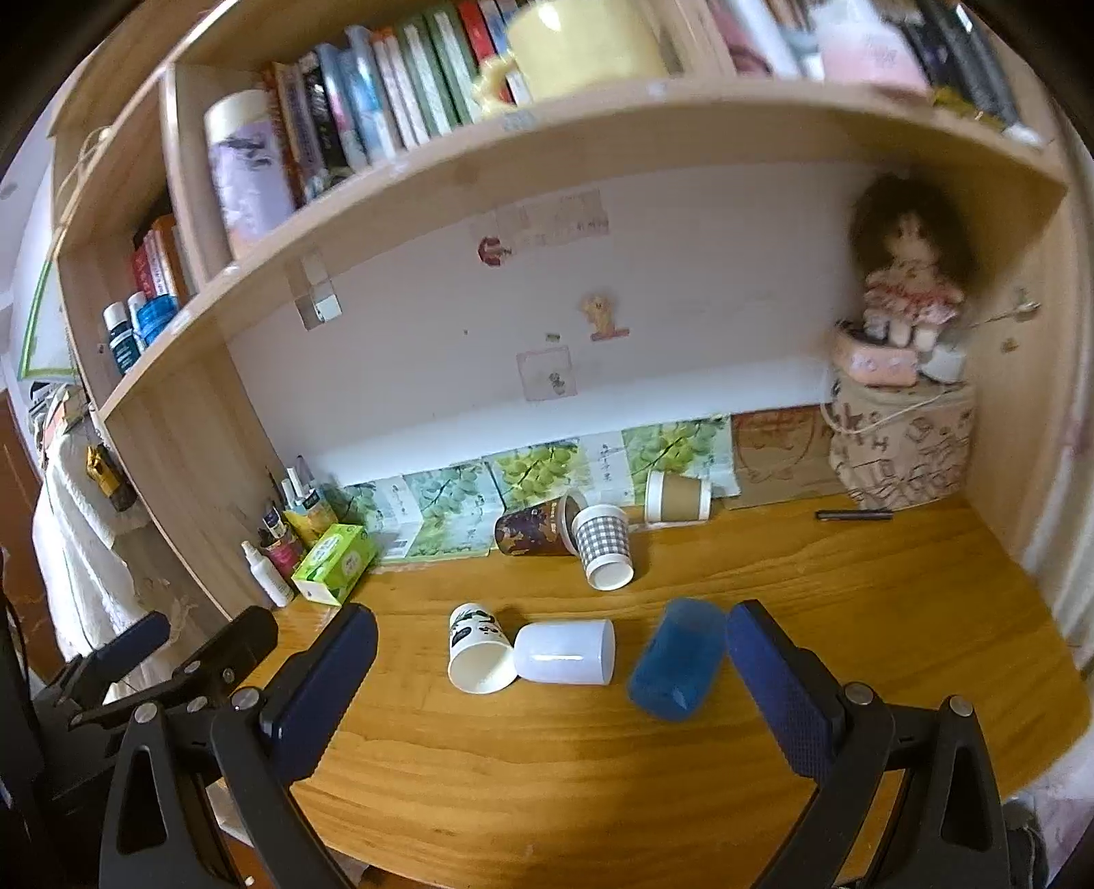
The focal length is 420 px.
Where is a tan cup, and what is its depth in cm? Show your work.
Location: (677, 498)
Edges: (675, 526), (680, 475)
Size in the image = √((680 - 675)² + (526 - 475)²) = 51 px
Physical size ≈ 6.4 cm
Distance = focal length × physical size / size in the image = 420 × 6.4 / 51 = 52.7 cm
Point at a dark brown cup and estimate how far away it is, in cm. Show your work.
Location: (537, 528)
Edges: (537, 504), (537, 556)
Size in the image = 556 - 504 = 52 px
Physical size ≈ 6.4 cm
Distance = focal length × physical size / size in the image = 420 × 6.4 / 52 = 51.7 cm
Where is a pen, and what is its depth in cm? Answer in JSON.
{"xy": [855, 515], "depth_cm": 42.7}
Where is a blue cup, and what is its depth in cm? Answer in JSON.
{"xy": [677, 658], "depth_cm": 31.5}
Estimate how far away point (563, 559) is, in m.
0.536
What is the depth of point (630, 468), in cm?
60.2
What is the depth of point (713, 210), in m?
0.390
